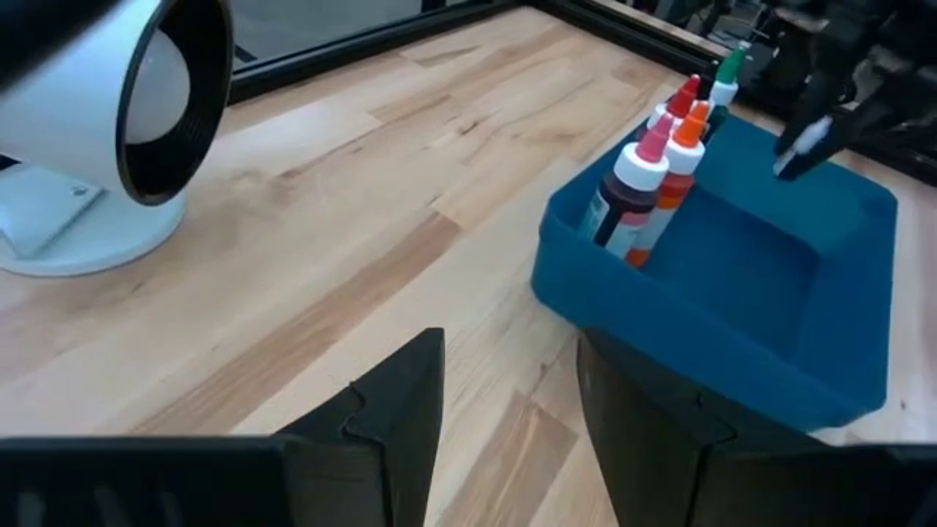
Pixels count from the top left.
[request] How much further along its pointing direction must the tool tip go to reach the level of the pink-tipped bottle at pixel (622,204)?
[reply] 16.7 cm
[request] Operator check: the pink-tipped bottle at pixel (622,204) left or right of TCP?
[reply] right
